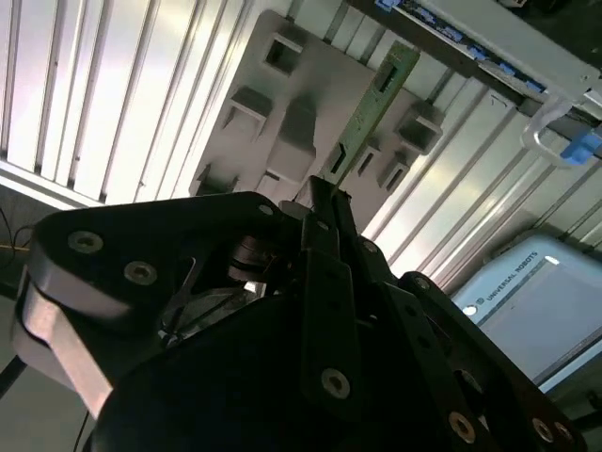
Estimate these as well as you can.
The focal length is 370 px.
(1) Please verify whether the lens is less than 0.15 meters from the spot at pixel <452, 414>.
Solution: Yes
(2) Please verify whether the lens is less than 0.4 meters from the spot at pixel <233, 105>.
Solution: Yes
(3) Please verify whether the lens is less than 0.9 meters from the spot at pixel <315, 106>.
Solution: Yes
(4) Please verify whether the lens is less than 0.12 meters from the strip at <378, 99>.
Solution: No
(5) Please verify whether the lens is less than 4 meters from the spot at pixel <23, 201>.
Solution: Yes
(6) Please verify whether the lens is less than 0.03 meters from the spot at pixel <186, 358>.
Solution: No
